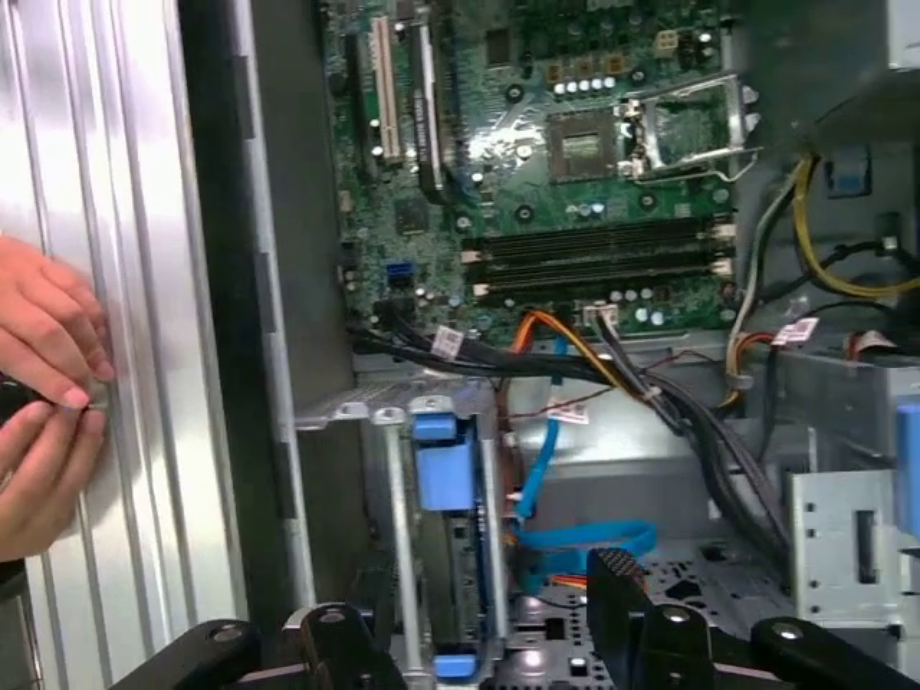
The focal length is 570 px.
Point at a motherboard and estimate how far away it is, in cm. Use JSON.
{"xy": [532, 147], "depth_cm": 35.4}
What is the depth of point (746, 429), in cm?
30.5
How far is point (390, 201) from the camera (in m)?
0.369
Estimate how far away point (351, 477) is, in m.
0.367
